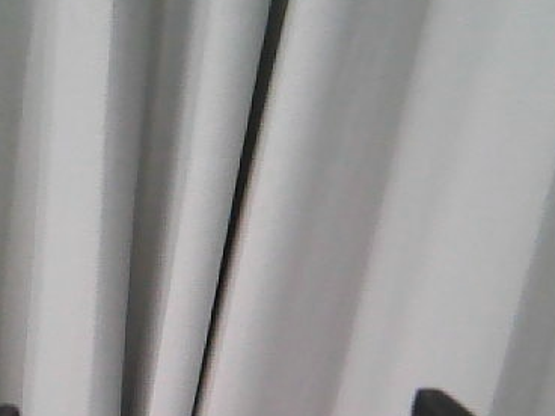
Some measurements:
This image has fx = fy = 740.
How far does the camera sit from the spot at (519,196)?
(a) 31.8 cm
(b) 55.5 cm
(b) 55.5 cm
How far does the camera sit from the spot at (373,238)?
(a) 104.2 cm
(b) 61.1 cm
(b) 61.1 cm
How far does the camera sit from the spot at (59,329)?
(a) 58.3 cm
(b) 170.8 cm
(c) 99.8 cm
(a) 58.3 cm
